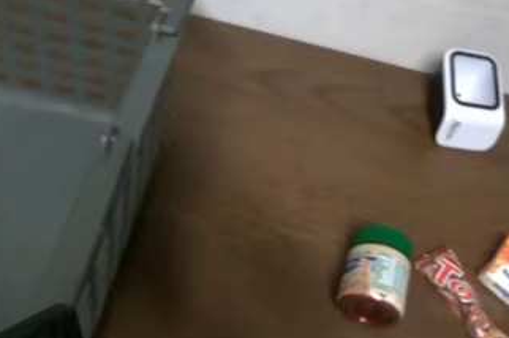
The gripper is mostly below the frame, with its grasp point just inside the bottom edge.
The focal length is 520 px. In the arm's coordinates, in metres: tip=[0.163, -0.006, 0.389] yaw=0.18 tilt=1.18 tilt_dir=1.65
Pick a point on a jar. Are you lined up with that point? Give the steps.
Jar: pixel (377, 270)
Spot straight below the gripper: below the image
Gap right in the image ~ 0.135 m
Gap up in the image ~ 0.200 m
Image right, in the arm's axes = (cos(yaw), sin(yaw)) = (cos(0.18), sin(0.18)) = (0.984, 0.179)
Image up, in the arm's axes = (-sin(yaw), cos(yaw)) = (-0.179, 0.984)
Move = gap right * image right + gap up * image up = 0.135 * (0.984, 0.179) + 0.200 * (-0.179, 0.984) = (0.097, 0.221) m
Target = tip + move = (0.163, -0.006) + (0.097, 0.221) = (0.260, 0.215) m
Length of the move = sqrt(0.097**2 + 0.221**2) = 0.241 m
Lined up (within 0.02 m)? 0.241 >= 0.02, so no
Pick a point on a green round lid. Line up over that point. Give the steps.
Green round lid: pixel (384, 234)
Spot straight below the gripper: below the image
Gap right in the image ~ 0.146 m
Gap up in the image ~ 0.243 m
Image right, in the arm's axes = (cos(yaw), sin(yaw)) = (cos(0.18), sin(0.18)) = (0.984, 0.179)
Image up, in the arm's axes = (-sin(yaw), cos(yaw)) = (-0.179, 0.984)
Move = gap right * image right + gap up * image up = 0.146 * (0.984, 0.179) + 0.243 * (-0.179, 0.984) = (0.100, 0.265) m
Target = tip + move = (0.163, -0.006) + (0.100, 0.265) = (0.263, 0.259) m
Length of the move = sqrt(0.100**2 + 0.265**2) = 0.283 m
Lined up already (within 0.02 m)? 0.283 >= 0.02, so no
